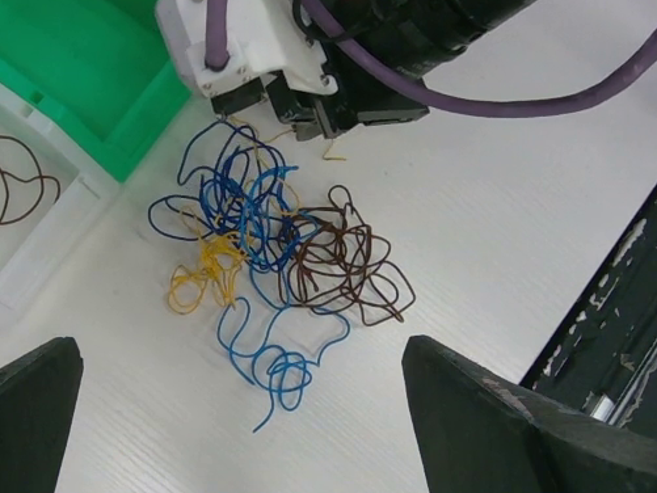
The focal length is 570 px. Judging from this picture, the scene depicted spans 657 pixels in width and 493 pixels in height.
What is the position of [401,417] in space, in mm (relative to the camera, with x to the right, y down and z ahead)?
(51, 122, 408)

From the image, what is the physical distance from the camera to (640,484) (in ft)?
0.209

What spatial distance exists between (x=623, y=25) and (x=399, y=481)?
40.4 cm

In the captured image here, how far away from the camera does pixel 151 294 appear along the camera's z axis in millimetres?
381

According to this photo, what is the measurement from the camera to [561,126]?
1.559 feet

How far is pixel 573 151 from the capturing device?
1.555ft

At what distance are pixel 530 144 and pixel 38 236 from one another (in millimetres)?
366

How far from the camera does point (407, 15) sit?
0.259 meters

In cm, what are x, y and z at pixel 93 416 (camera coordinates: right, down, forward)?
(-15.8, 11.4, 35.9)

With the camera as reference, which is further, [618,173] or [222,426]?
[618,173]

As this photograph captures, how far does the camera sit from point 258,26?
0.226m

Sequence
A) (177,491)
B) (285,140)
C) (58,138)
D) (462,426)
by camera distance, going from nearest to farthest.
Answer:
1. (462,426)
2. (58,138)
3. (177,491)
4. (285,140)

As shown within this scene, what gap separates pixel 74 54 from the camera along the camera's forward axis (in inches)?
15.54

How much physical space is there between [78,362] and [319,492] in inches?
11.42

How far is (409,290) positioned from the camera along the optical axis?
42.5 centimetres

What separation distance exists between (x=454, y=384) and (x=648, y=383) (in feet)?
1.326

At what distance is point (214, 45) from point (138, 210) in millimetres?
199

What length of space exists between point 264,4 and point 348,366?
255mm

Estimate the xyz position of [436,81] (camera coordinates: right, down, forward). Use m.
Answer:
(0.080, -0.126, 0.456)

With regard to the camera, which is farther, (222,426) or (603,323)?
(603,323)

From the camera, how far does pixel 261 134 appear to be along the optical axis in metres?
0.418

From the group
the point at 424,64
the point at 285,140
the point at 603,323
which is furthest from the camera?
the point at 603,323
